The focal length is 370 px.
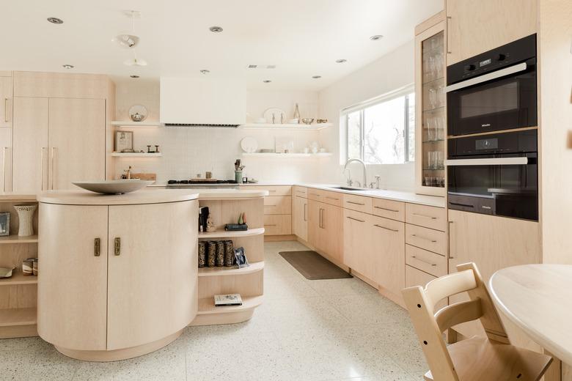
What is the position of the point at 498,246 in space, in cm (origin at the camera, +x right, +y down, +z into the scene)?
(115, 30, 202)

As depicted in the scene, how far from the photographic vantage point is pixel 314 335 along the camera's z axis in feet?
8.45

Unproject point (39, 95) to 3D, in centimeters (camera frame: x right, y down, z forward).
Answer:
(-345, -133, 525)

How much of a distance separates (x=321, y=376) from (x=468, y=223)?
1.23m

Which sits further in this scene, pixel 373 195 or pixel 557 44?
pixel 373 195

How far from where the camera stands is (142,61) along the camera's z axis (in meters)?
3.54

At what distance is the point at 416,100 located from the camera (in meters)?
3.51

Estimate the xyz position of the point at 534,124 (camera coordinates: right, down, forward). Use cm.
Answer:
(120, -32, 181)

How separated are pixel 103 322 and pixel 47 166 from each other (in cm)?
410

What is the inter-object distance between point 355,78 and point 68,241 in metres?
4.32

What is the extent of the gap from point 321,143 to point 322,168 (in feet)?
1.48

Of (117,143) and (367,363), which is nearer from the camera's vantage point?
(367,363)

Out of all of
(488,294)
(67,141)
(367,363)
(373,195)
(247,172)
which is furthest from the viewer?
(247,172)

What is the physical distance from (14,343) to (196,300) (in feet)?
3.87

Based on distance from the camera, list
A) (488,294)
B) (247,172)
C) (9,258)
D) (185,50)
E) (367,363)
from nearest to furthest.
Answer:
(488,294), (367,363), (9,258), (185,50), (247,172)

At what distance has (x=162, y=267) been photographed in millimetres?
2234

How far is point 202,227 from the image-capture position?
2.73m

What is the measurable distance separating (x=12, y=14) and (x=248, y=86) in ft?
11.2

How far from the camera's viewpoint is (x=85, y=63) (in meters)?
4.89

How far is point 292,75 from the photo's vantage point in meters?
5.50

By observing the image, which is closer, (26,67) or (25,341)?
(25,341)

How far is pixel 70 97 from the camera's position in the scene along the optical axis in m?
5.34

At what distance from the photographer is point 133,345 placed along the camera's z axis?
215 centimetres
